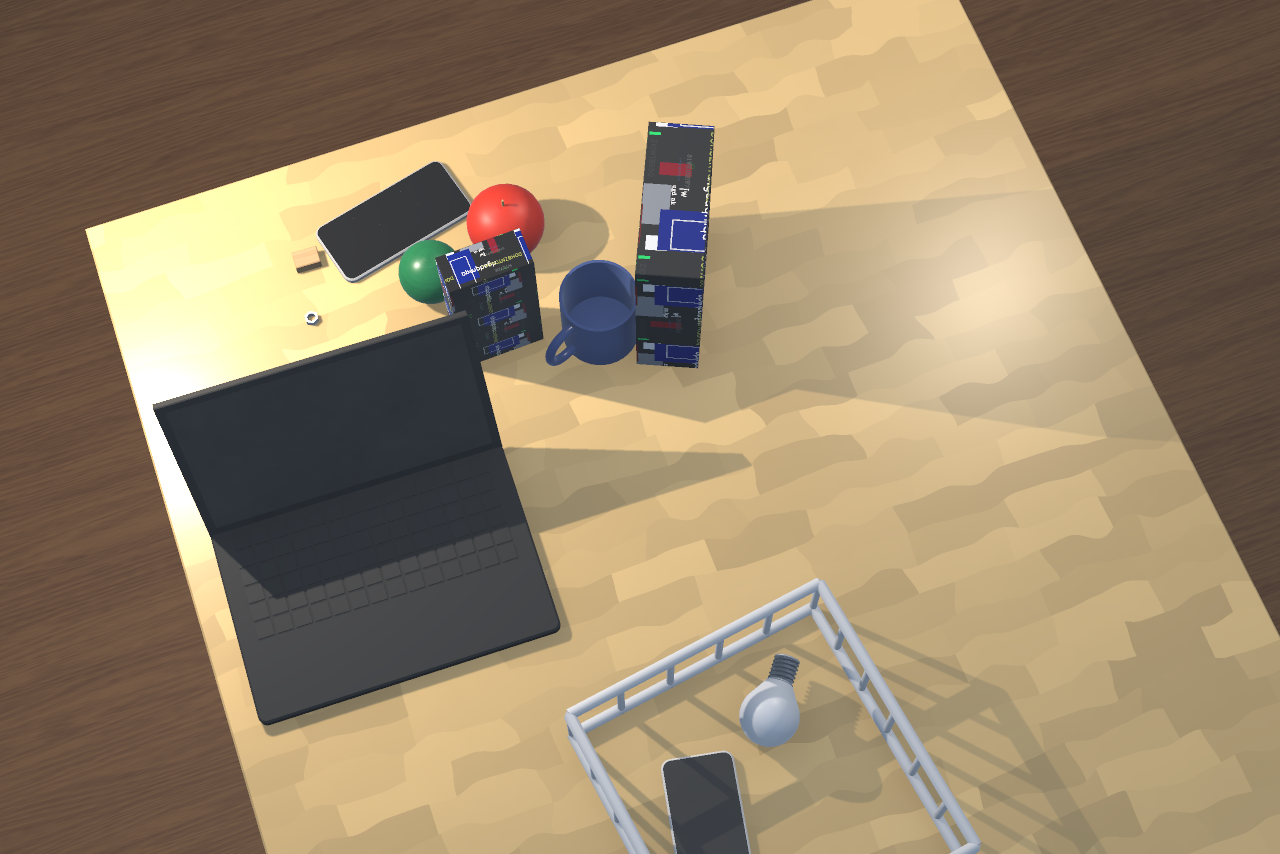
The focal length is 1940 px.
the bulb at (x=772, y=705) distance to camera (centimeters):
181
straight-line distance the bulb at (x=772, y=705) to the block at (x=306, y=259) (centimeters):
68
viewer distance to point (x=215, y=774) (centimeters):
265
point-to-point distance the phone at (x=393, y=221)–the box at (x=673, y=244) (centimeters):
38
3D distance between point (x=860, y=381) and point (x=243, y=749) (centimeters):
72
